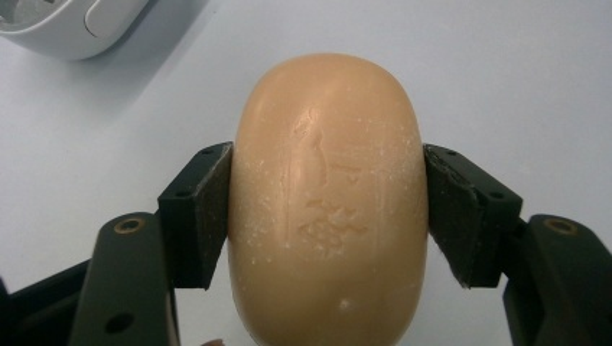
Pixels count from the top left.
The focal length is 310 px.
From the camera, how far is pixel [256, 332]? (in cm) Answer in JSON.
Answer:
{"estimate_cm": 8.5}
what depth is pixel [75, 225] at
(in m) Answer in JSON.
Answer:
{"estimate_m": 0.180}
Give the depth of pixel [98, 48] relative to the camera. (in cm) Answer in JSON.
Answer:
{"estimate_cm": 18.0}
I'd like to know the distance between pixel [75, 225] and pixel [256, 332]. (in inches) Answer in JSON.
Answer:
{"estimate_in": 6.1}
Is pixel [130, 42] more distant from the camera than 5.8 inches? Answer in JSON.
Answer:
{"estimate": true}
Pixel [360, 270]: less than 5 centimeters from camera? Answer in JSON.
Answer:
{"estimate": false}
